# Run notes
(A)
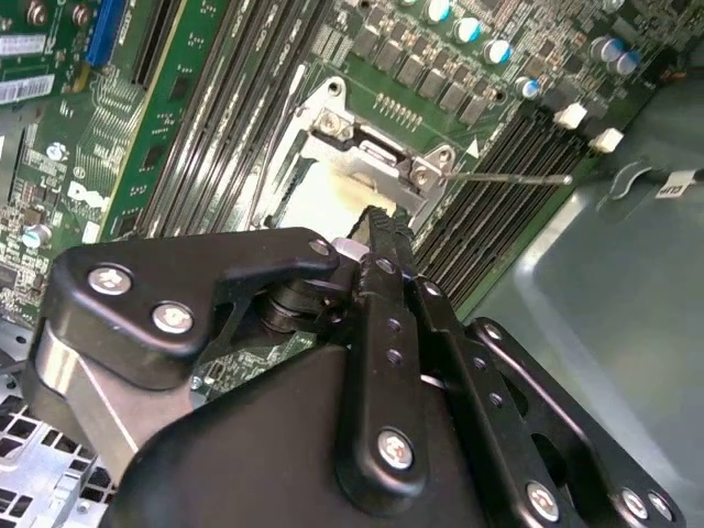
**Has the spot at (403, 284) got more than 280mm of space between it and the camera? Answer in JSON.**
{"answer": false}

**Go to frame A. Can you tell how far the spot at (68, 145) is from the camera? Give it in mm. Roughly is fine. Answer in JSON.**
{"answer_mm": 188}

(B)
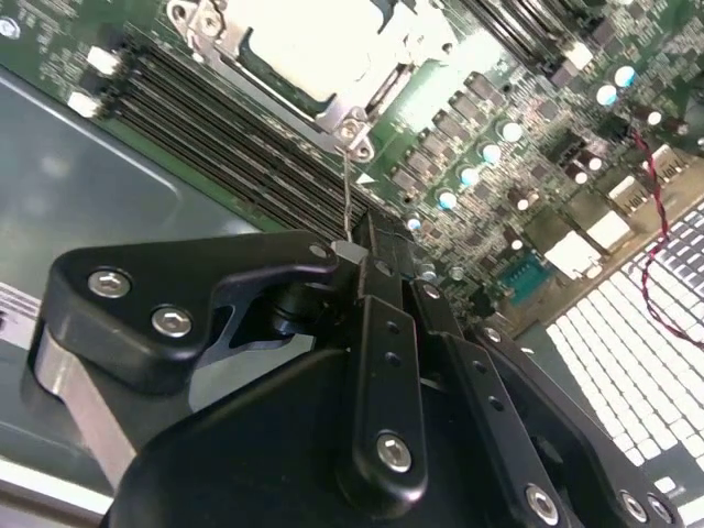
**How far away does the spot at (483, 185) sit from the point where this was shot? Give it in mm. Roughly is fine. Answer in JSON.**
{"answer_mm": 212}

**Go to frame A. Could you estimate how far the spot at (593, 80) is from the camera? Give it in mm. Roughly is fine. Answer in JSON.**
{"answer_mm": 179}

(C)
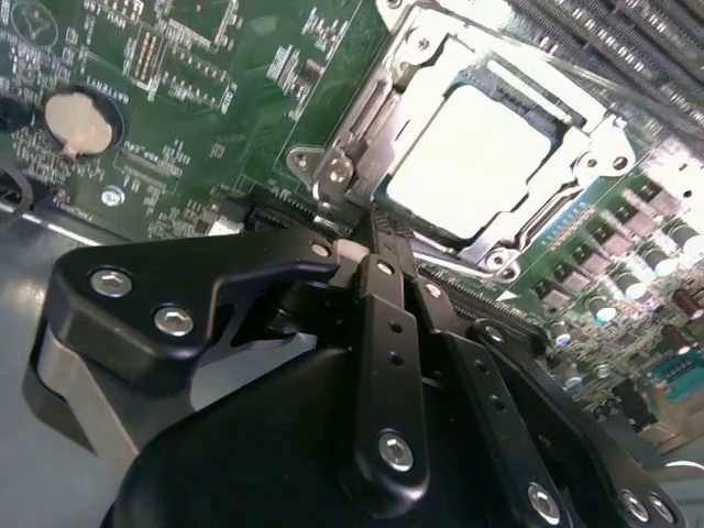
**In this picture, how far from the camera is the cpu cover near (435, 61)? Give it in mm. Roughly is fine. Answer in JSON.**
{"answer_mm": 123}

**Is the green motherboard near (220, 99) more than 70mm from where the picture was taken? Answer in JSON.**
{"answer": true}

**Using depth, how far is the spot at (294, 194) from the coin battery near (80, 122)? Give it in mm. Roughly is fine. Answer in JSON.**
{"answer_mm": 70}

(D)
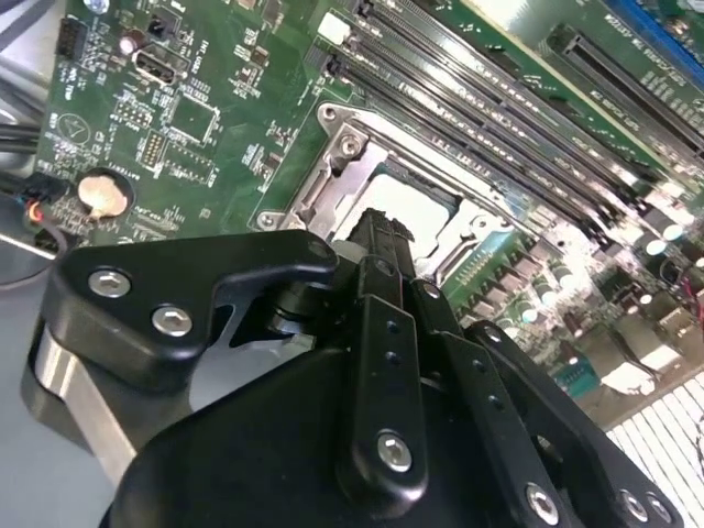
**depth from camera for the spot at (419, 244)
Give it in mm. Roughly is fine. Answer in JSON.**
{"answer_mm": 199}

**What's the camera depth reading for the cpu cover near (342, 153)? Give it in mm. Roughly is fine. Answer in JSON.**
{"answer_mm": 174}

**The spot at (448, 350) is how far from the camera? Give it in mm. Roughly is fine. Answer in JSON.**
{"answer_mm": 94}

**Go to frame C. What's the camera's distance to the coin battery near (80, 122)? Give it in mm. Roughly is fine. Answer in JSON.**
{"answer_mm": 135}

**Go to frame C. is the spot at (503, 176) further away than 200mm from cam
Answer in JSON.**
{"answer": false}

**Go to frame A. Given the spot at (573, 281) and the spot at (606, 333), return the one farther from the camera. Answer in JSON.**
{"answer": "spot at (573, 281)"}

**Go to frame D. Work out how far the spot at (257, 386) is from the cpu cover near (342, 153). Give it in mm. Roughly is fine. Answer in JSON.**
{"answer_mm": 122}

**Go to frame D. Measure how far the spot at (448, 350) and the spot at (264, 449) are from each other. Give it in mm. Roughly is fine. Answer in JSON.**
{"answer_mm": 47}

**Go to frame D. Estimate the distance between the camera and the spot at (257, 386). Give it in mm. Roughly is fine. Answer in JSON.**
{"answer_mm": 72}

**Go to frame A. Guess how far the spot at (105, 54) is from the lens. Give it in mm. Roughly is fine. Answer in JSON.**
{"answer_mm": 168}

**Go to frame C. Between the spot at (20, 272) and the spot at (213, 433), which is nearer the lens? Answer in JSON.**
{"answer": "spot at (213, 433)"}

